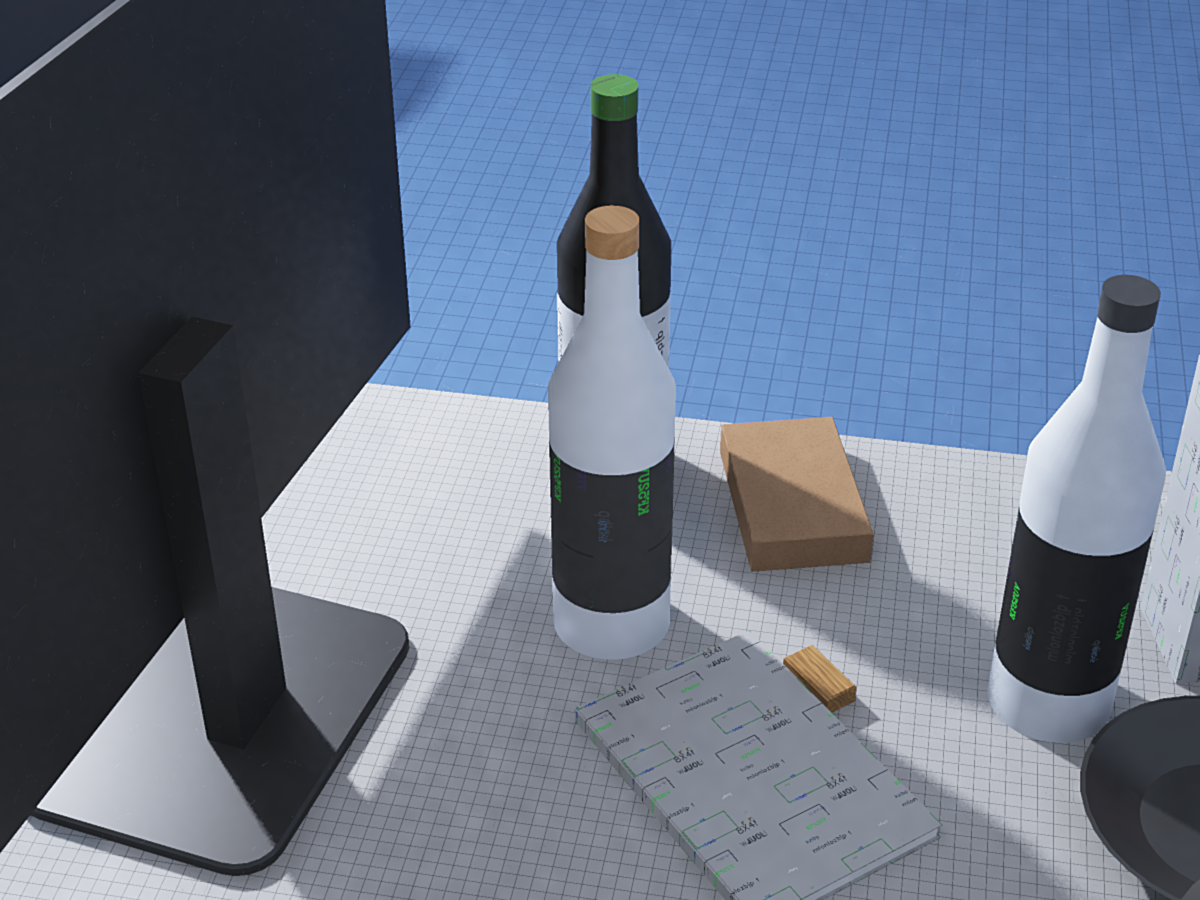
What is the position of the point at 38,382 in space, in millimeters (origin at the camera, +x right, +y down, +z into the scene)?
(-264, -32, 887)

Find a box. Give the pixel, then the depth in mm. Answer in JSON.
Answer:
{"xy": [794, 494], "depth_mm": 1290}

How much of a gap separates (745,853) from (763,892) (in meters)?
0.029

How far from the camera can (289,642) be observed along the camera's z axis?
3.939 feet

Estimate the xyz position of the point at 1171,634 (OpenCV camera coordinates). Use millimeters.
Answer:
(358, 116, 1184)

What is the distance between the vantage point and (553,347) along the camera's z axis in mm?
2817

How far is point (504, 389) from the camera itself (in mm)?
2733

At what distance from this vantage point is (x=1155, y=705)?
44.69 inches

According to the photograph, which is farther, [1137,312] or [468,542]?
[468,542]

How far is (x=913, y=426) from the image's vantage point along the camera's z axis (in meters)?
2.660

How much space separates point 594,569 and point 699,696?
0.332ft

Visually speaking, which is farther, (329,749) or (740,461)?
(740,461)

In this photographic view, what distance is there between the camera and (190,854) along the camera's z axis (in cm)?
106.5

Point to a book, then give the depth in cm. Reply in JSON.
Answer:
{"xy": [756, 775], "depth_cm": 110.8}

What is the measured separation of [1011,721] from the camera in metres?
1.151

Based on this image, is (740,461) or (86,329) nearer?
(86,329)

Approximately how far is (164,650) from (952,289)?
6.447 feet

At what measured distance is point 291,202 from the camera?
3.599 ft

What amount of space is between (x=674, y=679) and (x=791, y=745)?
8.8cm
